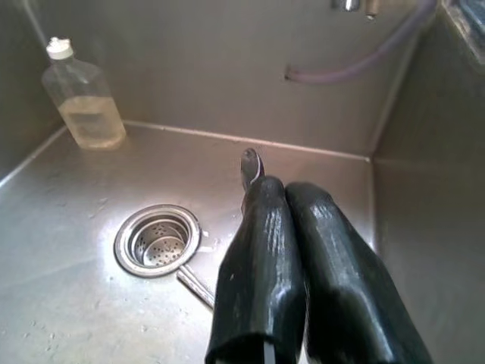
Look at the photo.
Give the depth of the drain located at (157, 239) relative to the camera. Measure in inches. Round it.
It's roughly 15 in from the lens.
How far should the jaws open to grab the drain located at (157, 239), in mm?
That'd be about 103 mm.
